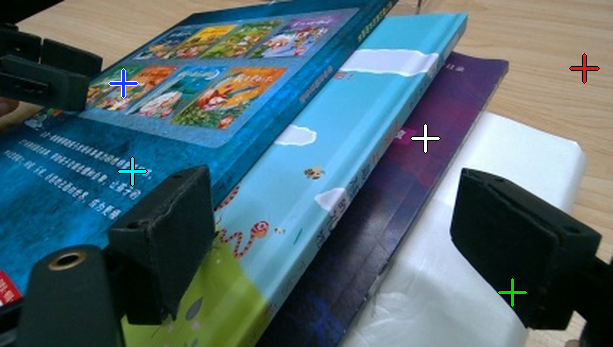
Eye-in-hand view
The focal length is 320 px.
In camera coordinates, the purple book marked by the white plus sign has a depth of 14 centimetres.
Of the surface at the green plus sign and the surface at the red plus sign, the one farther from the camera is the surface at the red plus sign.
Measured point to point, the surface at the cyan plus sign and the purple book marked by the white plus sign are 13 centimetres apart.
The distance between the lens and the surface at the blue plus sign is 22 centimetres.
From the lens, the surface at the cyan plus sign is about 13 centimetres away.
